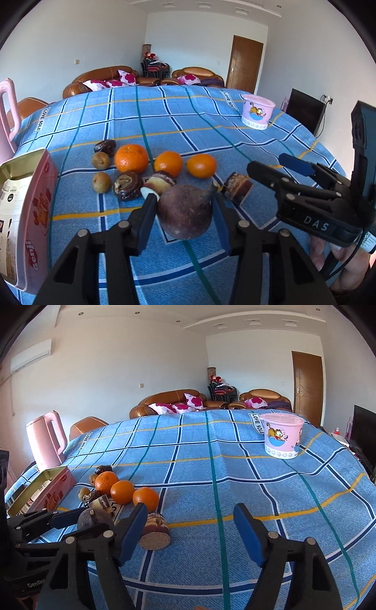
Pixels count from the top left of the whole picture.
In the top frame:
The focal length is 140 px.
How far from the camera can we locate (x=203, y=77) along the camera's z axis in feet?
10.590

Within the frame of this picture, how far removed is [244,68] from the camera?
10.716ft

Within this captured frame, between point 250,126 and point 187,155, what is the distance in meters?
0.250

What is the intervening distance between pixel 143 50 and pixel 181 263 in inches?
188.79

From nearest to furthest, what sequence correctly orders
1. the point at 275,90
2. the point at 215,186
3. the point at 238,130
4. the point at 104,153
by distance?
the point at 215,186
the point at 104,153
the point at 238,130
the point at 275,90

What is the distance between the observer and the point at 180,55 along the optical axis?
3.330 meters

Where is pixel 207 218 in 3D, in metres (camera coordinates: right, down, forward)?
(0.018, 0.044, 0.100)

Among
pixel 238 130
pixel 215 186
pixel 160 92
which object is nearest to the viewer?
pixel 215 186

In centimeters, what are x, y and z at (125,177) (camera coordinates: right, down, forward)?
(-6.6, 1.9, 15.2)

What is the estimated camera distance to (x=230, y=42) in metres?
2.846

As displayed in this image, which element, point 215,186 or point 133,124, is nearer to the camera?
point 215,186

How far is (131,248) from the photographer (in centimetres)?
6.2

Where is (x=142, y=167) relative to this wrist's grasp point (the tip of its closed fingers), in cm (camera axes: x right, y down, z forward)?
(-5.2, -2.5, 4.8)

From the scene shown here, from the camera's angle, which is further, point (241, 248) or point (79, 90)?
point (79, 90)

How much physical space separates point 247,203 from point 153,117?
27.9 cm

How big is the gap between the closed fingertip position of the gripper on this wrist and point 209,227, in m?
0.046

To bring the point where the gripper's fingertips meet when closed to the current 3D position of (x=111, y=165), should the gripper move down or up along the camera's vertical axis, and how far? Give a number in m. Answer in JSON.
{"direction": "up", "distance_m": 0.027}

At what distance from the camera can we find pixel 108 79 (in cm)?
216.5

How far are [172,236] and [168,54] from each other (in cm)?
455.9

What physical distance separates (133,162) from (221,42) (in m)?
4.429

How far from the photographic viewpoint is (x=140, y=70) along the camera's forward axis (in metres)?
3.471

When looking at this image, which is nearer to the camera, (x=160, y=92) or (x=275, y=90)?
(x=160, y=92)

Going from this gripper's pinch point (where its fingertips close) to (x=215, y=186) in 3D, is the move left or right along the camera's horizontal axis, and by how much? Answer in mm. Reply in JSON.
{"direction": "right", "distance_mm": 23}

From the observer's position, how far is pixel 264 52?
2.749 meters

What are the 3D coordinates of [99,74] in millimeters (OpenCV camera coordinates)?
(-1576, -1609, 1997)

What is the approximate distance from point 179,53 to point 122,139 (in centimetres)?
429.6

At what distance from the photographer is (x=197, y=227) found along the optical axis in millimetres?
96
